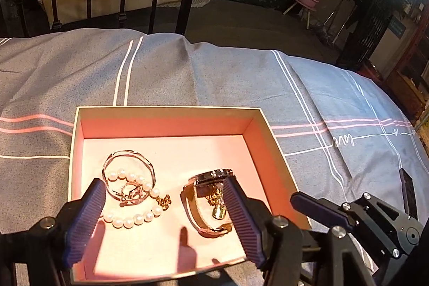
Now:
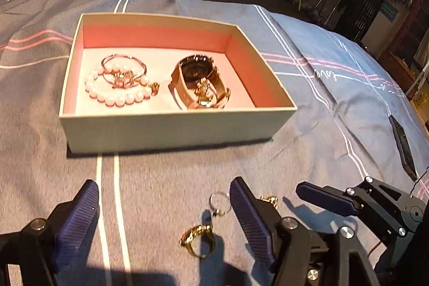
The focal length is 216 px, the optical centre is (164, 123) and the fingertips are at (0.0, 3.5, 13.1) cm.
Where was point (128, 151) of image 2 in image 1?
[141, 285]
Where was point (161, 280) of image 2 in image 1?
out of view
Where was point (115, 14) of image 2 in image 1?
[119, 107]
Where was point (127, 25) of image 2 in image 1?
[133, 117]
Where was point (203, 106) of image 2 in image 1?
[217, 233]
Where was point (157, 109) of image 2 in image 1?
[169, 229]
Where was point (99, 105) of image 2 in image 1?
[105, 226]
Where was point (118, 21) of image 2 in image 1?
[122, 113]
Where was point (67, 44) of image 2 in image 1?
[65, 136]
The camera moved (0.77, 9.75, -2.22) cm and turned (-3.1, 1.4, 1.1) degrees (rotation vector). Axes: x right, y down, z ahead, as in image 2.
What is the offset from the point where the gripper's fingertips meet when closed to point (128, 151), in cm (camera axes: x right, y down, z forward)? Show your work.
Same point in image 1: (141, 285)
Lens distortion: too large to triangulate
Estimated depth ~ 16.9 cm
Right of the camera = (x - centre x) * depth / focal length = (128 - 164) * 16.9 / 216 = -2.8 cm
Down from the camera = (y - centre y) * depth / focal length = (151 - 123) * 16.9 / 216 = 2.2 cm
Offset = (right, down, depth) - fingertips = (-2.8, 2.2, 16.9) - (0.0, 3.5, 13.1) = (-2.8, -1.3, 3.8) cm
Between the fingers? no
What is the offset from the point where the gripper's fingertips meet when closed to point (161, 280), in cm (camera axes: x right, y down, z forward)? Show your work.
Same point in image 1: out of view, so can't triangulate
Estimated depth ~ 11.3 cm
Right of the camera ~ -0.3 cm
Down from the camera ~ 10.1 cm
Offset = (right, down, depth) - fingertips = (-0.3, 10.1, 11.3) - (0.0, 3.5, 13.1) = (-0.3, 6.6, -1.8) cm
Between the fingers? no
